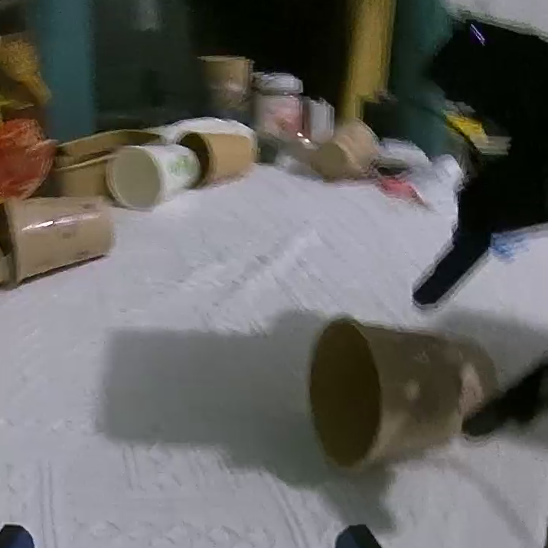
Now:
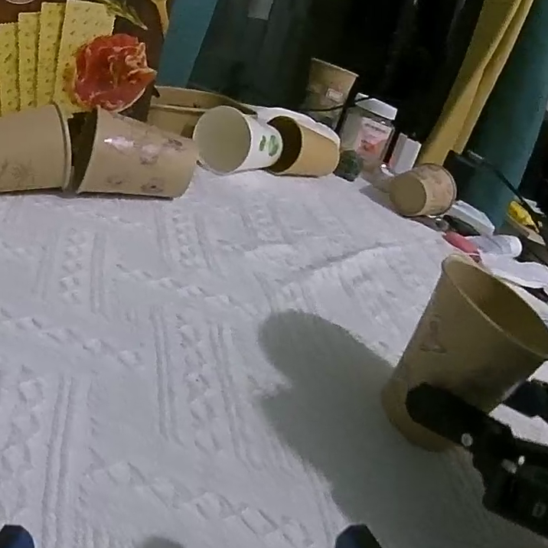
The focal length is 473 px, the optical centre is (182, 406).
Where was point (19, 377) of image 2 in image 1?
[6, 474]
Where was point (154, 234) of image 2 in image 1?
[94, 298]
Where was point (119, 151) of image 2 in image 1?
[40, 235]
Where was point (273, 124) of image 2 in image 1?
[182, 142]
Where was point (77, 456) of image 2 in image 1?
[65, 526]
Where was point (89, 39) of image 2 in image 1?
out of view
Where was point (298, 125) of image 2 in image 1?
[204, 136]
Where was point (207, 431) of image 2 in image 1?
[167, 472]
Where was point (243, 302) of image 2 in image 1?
[183, 338]
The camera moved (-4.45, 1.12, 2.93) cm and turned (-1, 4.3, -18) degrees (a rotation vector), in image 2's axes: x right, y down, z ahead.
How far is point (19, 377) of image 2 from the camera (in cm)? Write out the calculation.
Same point in image 1: (6, 474)
Lens distortion: too large to triangulate
Depth by eye ≈ 19.9 cm
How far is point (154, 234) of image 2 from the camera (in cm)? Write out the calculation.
Same point in image 1: (94, 298)
Lens distortion: too large to triangulate
Depth by eye ≈ 31.4 cm
